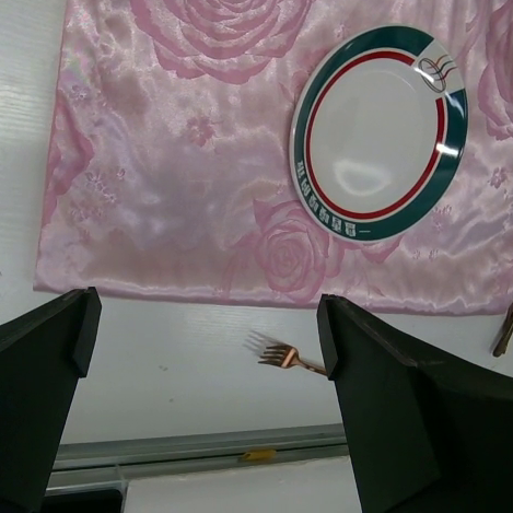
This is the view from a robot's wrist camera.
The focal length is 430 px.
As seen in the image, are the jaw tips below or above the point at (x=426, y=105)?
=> below
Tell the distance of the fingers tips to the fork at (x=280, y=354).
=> 33.6 cm
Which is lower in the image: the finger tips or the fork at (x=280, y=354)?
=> the fork at (x=280, y=354)
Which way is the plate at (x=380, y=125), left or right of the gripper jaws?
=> right
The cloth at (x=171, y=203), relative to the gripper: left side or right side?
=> left
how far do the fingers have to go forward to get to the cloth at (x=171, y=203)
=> 18.6 cm
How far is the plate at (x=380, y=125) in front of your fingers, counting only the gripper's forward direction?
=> 27.8 cm
